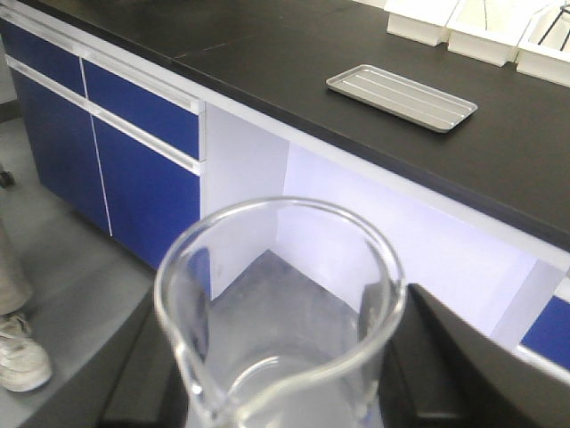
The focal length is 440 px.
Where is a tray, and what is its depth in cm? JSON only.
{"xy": [438, 111], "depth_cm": 75.6}
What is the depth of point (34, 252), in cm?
144.7
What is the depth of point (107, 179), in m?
1.258
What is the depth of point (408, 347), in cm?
9.0
